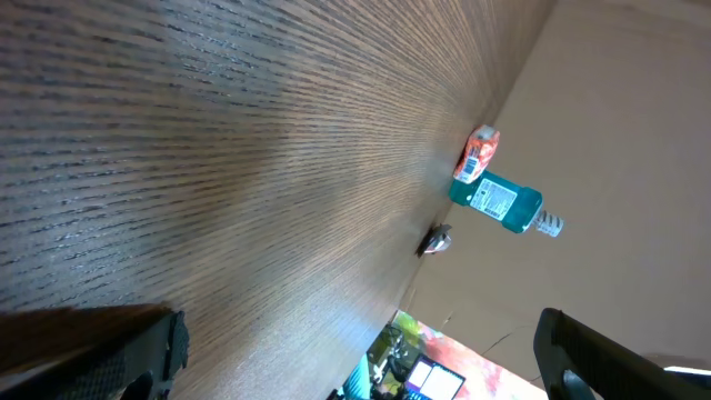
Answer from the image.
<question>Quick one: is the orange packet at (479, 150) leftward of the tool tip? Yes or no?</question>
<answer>no</answer>
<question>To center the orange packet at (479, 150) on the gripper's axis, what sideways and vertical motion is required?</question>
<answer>0.158 m right, then 0.073 m down</answer>
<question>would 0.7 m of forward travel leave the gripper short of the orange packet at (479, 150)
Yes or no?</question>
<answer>no</answer>
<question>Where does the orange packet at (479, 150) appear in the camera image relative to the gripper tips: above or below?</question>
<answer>above</answer>
